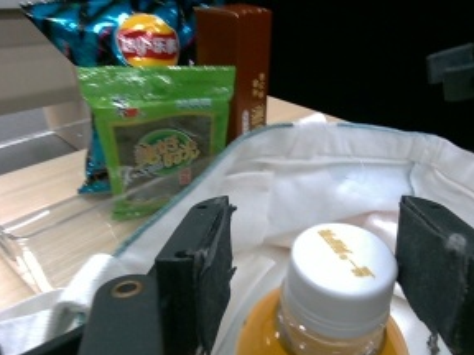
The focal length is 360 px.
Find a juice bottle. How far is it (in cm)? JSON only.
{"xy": [321, 341], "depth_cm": 8.4}
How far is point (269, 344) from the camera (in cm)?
9.7
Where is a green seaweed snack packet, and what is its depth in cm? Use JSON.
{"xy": [158, 106], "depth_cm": 28.2}
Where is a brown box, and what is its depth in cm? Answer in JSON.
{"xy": [234, 25], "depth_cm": 29.8}
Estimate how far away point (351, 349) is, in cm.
8.5
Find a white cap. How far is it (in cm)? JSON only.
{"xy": [343, 267], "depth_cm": 8.2}
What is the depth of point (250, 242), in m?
0.28
